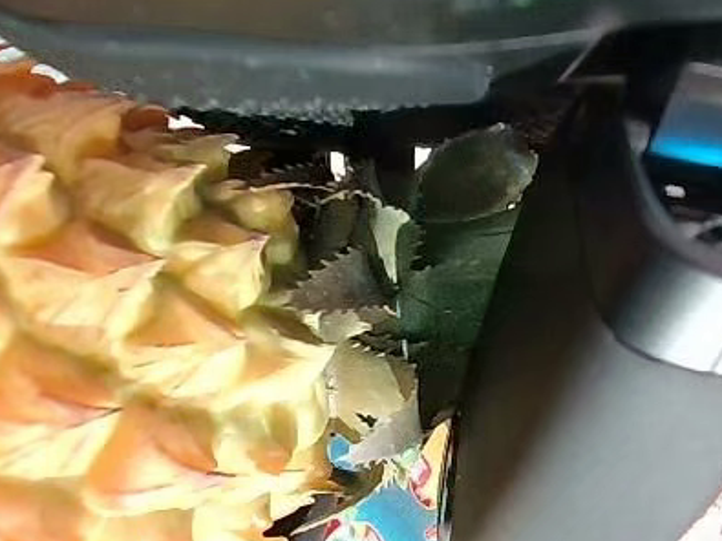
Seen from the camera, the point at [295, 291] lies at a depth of eight centimetres.
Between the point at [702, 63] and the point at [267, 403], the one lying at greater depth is the point at [267, 403].
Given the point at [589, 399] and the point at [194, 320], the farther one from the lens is the point at [194, 320].
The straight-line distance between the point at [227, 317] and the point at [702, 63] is six centimetres.
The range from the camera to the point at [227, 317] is eight centimetres.
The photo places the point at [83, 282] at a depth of seven centimetres.
